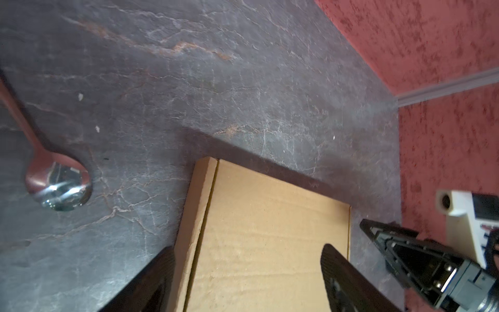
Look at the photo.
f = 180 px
forward gap from the jaw tips along the tool axis to the box located at column 257, row 229 (mm) = 77
the box located at column 257, row 229 left/right of gripper = right
the spoon located at column 58, row 182 from gripper fingertips (mm) = 165
